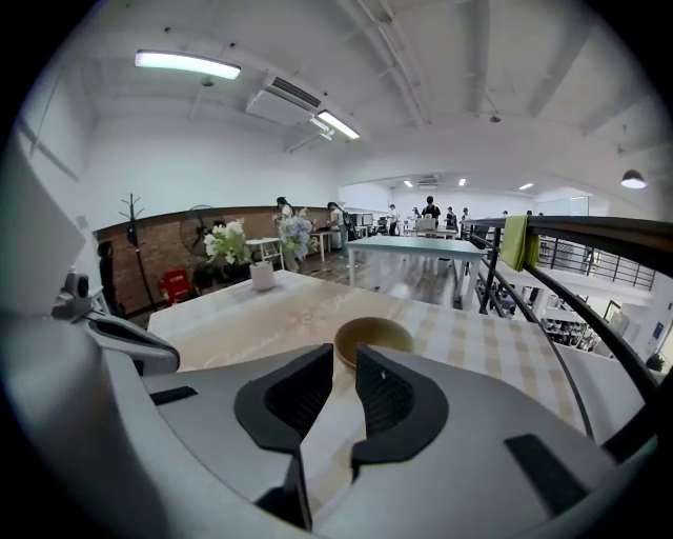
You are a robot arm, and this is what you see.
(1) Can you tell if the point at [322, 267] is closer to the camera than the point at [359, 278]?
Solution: no
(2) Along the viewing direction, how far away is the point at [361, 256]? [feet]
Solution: 13.9 feet
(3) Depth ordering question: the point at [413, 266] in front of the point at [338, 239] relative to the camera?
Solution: yes
